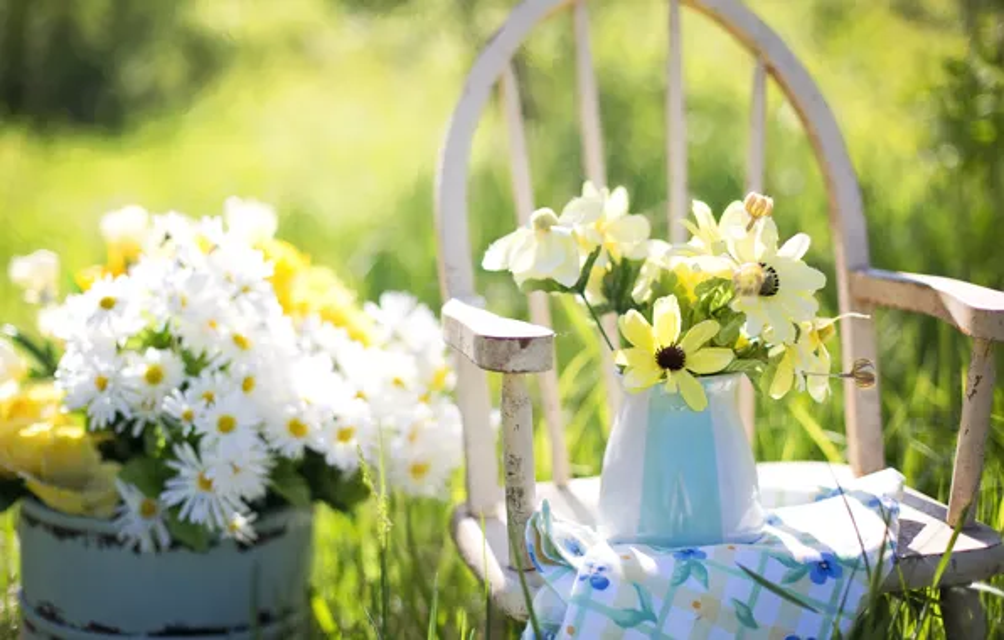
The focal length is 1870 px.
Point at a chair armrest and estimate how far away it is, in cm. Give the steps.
Location: (497, 341)
Edge pixels: (443, 320), (553, 361)
Apparent span = sqrt((553 - 443)^2 + (361 - 320)^2) = 117 px
Actual span: about 8.5 cm
Depth = focal length * actual span / apparent span = 1870 * 8.5 / 117 = 135.9 cm
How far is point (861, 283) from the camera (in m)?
1.664
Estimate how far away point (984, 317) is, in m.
1.449
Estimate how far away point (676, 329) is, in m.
1.356
